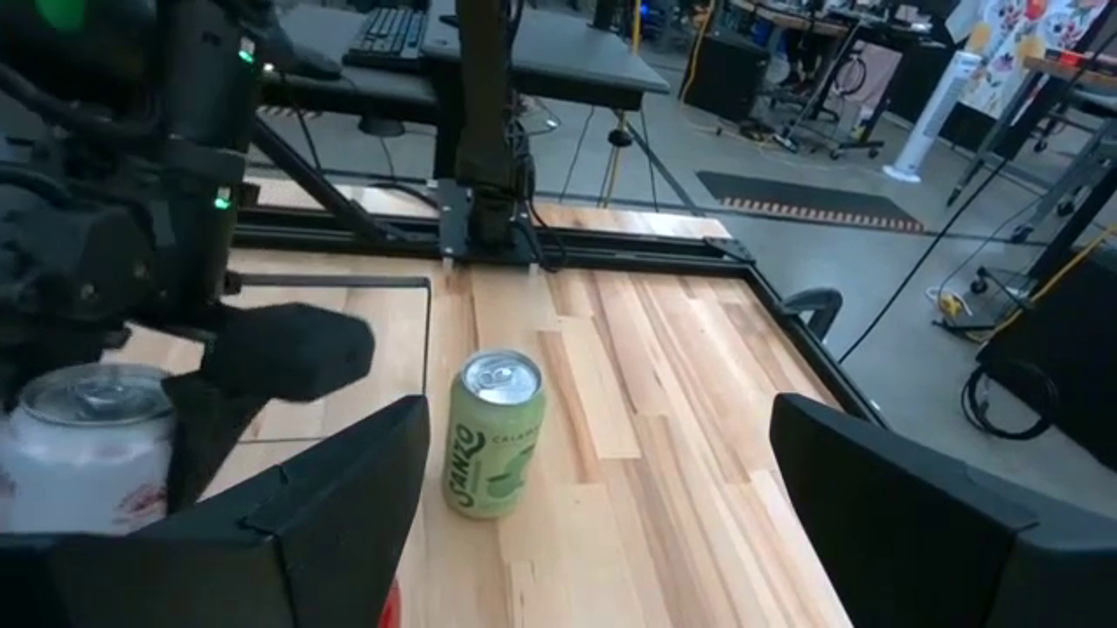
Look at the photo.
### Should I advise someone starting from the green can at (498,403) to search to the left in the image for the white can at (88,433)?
yes

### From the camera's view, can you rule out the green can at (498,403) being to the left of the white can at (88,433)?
yes

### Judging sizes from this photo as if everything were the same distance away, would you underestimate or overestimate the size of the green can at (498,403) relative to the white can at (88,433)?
underestimate

